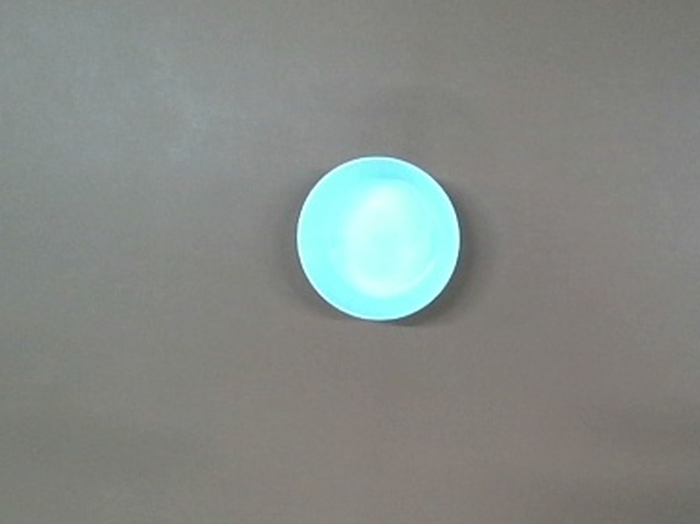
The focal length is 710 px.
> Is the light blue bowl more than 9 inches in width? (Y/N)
N
